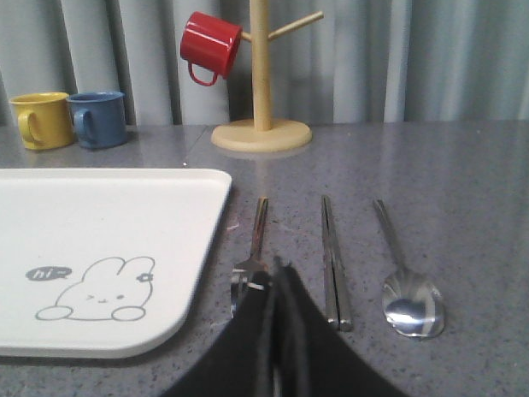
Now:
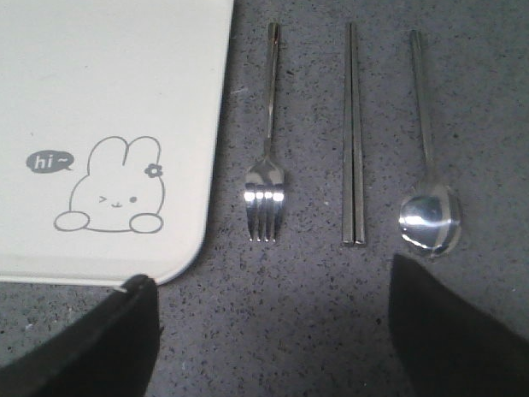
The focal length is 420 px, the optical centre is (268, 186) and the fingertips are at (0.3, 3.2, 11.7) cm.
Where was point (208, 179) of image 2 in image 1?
[194, 278]
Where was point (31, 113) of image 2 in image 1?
[43, 245]
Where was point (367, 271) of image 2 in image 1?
[355, 350]
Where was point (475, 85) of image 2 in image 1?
[434, 227]
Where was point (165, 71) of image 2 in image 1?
[169, 220]
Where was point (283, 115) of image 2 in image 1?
[269, 244]
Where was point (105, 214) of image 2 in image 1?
[89, 307]
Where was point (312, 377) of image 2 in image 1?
out of view
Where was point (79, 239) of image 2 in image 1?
[57, 326]
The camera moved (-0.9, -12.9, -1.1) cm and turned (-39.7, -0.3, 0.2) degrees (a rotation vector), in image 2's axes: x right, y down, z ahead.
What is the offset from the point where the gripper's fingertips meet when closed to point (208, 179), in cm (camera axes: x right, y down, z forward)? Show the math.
In image 1: (194, 278)
Lens distortion: small
Without the rotation = (194, 278) rotated by (39.7, 0.3, -0.2) degrees = (189, -31)
Disparity in y = -31 - 179 = -210 px
Pixels from centre = -31 - 186 = -217 px
Depth = (focal length × move down - pixels from centre × move ahead) / disparity = (420 × (-12.9) - (-217) × (-1.1)) / (-210) = (-5418 - 238.7) / (-210) = -5656.7 / (-210) = 26.9 cm
Right of the camera = (x - centre x) × depth / focal length = (208 - 268) × 26.9 / 420 = -3.8 cm
Down from the camera = (y - centre y) × depth / focal length = (179 - 186) × 26.9 / 420 = -0.4 cm
From the fingertips = (right, down, depth) - fingertips = (-3.8, -0.4, 26.9) - (0.3, 3.2, 11.7) = (-4.1, -3.6, 15.2) cm
If I closed now, would that point be between the fingertips? no
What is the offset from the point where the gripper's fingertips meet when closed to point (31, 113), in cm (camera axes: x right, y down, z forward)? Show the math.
In image 1: (43, 245)
Lens distortion: small
Without the rotation = (43, 245) rotated by (39.7, 0.3, -0.2) degrees = (9, -72)
Disparity in y = -72 - 113 = -185 px
Pixels from centre = -72 - 186 = -258 px
Depth = (focal length × move down - pixels from centre × move ahead) / disparity = (420 × (-12.9) - (-258) × (-1.1)) / (-185) = (-5418 - 283.8) / (-185) = -5701.8 / (-185) = 30.8 cm
Right of the camera ≈ -17.2 cm
Down from the camera ≈ -5.3 cm
From the fingertips = (right, down, depth) - fingertips = (-17.2, -5.3, 30.8) - (0.3, 3.2, 11.7) = (-17.5, -8.5, 19.1) cm
If I closed now, would that point be between the fingertips? no
